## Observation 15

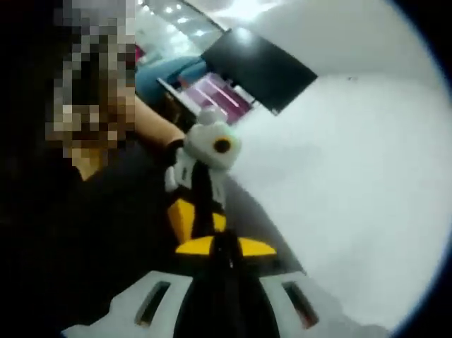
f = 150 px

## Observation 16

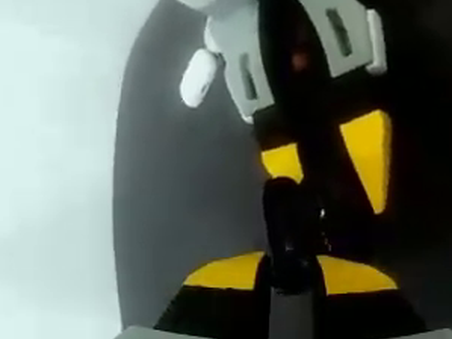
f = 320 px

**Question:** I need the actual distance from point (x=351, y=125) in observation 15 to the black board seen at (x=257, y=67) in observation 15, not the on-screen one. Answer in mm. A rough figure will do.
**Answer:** 693 millimetres

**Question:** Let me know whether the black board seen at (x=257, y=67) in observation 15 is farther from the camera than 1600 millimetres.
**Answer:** No

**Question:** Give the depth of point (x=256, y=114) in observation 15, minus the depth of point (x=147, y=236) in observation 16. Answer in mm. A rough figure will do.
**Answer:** 1563 millimetres

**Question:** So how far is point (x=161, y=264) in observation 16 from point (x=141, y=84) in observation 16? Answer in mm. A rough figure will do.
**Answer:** 347 millimetres

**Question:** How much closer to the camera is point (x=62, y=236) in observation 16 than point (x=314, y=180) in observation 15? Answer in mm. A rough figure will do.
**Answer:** 150 millimetres

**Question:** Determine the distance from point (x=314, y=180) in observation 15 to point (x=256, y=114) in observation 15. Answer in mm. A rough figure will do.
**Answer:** 1536 millimetres

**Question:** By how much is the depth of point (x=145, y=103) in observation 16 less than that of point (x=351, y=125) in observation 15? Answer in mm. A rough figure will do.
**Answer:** 161 millimetres

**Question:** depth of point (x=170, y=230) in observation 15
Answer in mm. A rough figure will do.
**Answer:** 150 millimetres

